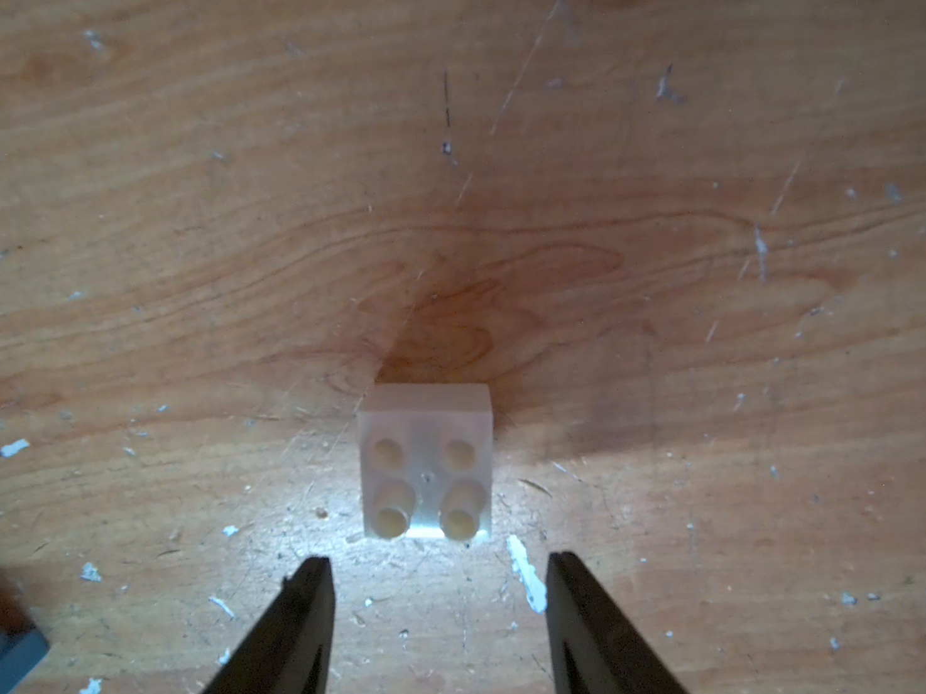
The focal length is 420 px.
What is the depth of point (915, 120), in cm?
9.9
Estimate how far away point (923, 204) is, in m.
0.103
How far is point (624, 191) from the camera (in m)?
0.106
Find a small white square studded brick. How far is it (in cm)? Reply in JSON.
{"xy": [424, 426], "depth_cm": 9.9}
